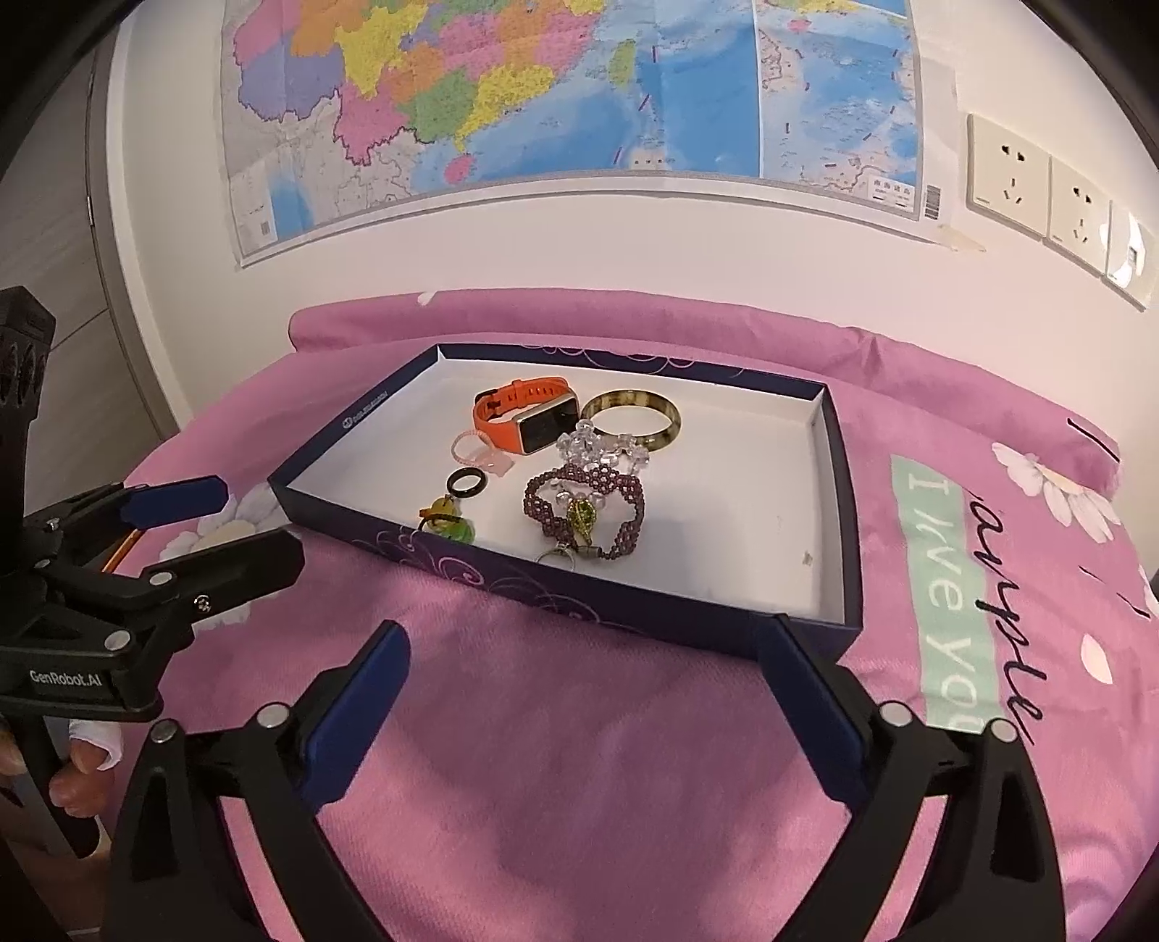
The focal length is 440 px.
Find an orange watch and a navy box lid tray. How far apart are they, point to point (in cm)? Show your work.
Orange watch: at (519, 417), depth ≈ 24.0 cm
Navy box lid tray: at (652, 617), depth ≈ 15.1 cm
Difference across the image ≈ 10.5 cm
Depth difference = 24.0 − 15.1 = 8.9 cm
Straight-line distance = √(difference across the image² + depth difference²) = √(10.5² + 8.9²) = 13.8 cm
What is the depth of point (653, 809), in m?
0.115
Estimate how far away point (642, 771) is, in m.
0.125
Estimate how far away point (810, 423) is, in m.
0.261
